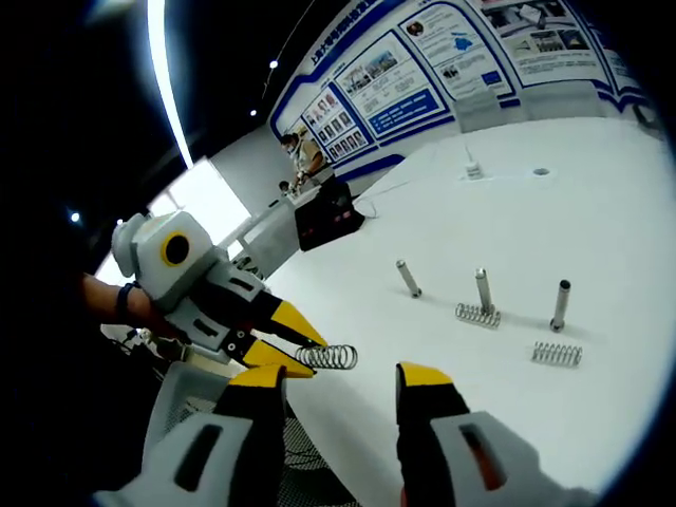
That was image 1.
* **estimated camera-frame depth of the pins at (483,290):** 18.2 cm
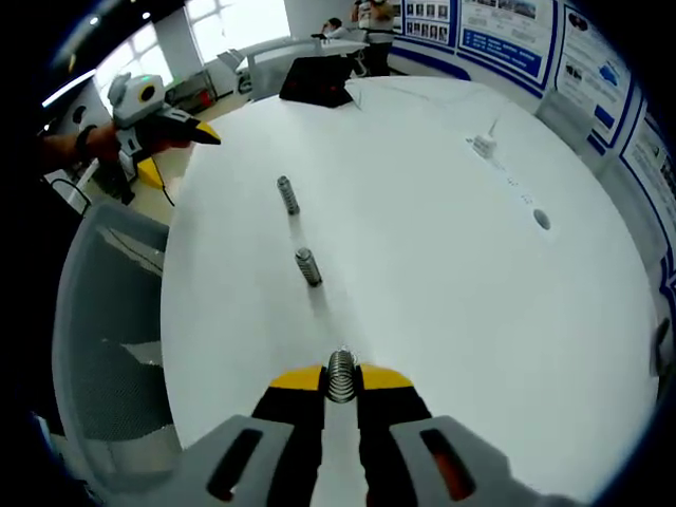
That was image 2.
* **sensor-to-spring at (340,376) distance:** 10.4 cm
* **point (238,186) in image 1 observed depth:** 400.0 cm
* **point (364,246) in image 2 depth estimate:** 24.9 cm
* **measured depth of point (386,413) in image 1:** 17.8 cm
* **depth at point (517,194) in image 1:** 30.0 cm
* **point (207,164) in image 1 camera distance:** 360.7 cm
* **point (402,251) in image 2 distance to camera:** 24.2 cm
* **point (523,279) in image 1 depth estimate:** 19.2 cm
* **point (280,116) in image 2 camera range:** 44.3 cm
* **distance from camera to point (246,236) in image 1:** 135.6 cm
